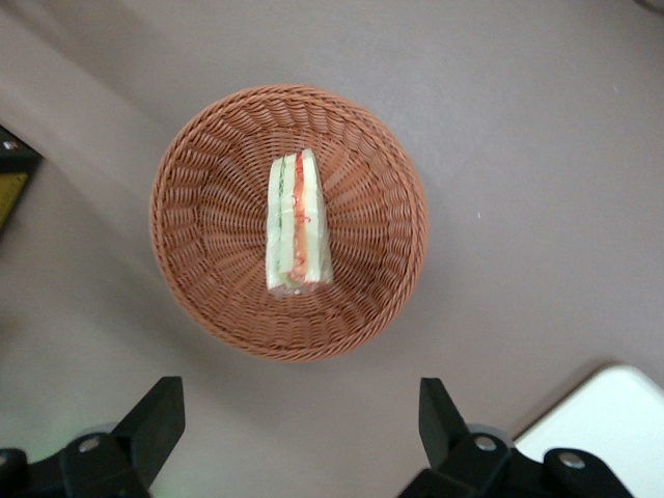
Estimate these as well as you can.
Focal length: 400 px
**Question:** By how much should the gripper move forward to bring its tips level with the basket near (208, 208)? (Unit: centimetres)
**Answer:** 31.2 centimetres

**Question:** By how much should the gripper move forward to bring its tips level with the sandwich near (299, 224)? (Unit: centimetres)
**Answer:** 21.7 centimetres

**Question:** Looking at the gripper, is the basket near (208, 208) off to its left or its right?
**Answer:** left

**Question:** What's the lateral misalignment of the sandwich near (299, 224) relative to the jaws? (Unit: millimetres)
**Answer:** left by 19 millimetres

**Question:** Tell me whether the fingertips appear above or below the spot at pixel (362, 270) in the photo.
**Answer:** below

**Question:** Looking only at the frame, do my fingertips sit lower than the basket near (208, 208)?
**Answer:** yes

